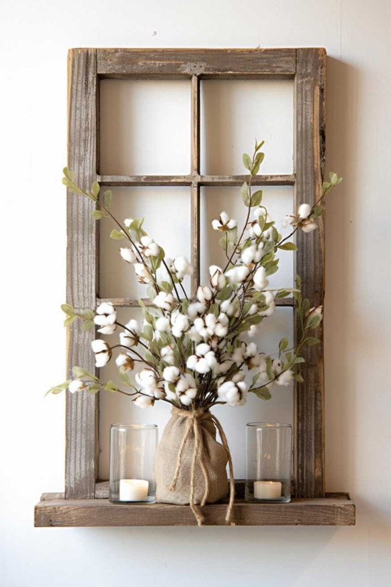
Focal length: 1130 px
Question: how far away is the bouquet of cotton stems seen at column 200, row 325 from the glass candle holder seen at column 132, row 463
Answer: I'd say 1 ft.

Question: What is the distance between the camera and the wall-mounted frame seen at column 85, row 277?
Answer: Close to 7 ft.

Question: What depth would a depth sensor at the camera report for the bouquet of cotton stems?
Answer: Estimated at 7 ft.

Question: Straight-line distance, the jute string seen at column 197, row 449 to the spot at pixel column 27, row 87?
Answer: About 3 ft, straight-line.

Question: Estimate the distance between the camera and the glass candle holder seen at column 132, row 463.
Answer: The depth is 7 ft.

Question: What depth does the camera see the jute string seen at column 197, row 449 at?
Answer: 7 ft or so.

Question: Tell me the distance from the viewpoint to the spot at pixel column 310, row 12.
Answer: The camera is 7 ft from the spot at pixel column 310, row 12.

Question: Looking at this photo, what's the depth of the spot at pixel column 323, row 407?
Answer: That's 7 ft.

